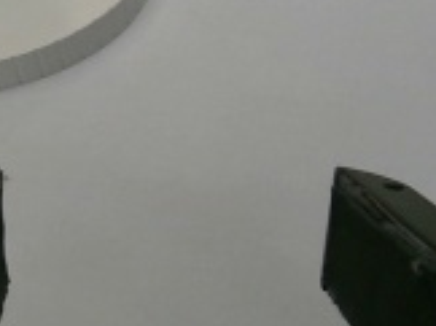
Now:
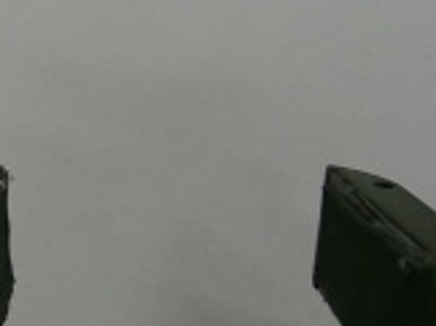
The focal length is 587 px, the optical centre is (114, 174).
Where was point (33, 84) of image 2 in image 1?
[65, 198]
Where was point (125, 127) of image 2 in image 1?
[139, 234]
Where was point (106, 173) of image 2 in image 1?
[124, 272]
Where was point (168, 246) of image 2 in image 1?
out of view
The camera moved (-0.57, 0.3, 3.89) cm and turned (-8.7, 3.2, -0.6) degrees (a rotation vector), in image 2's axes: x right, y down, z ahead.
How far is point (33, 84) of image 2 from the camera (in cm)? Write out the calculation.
Same point in image 1: (65, 198)
Lens distortion: small
Corrected for the turn = (65, 198) rotated by (8.7, -3.2, 0.6) degrees = (32, 108)
Disparity in y = 108 - 84 = 24 px
Pixels from centre = 108 - 174 = -66 px
Depth = (focal length × move down - pixels from centre × move ahead) / disparity = (587 × 0.3 - (-66) × 3.89) / 24 = (176.1 - (-256.74)) / 24 = 432.84 / 24 = 18.0 cm
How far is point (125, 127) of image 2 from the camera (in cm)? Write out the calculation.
Same point in image 1: (139, 234)
Lens distortion: small
Corrected for the turn = (139, 234) rotated by (8.7, -3.2, 0.6) degrees = (106, 145)
Disparity in x = 106 - 125 = -19 px
Pixels from centre = 106 - 114 = -8 px
Depth = (focal length × move right - pixels from centre × move ahead) / disparity = (587 × (-0.57) - (-8) × 3.89) / (-19) = (-334.59 - (-31.12)) / (-19) = -303.47 / (-19) = 16.0 cm
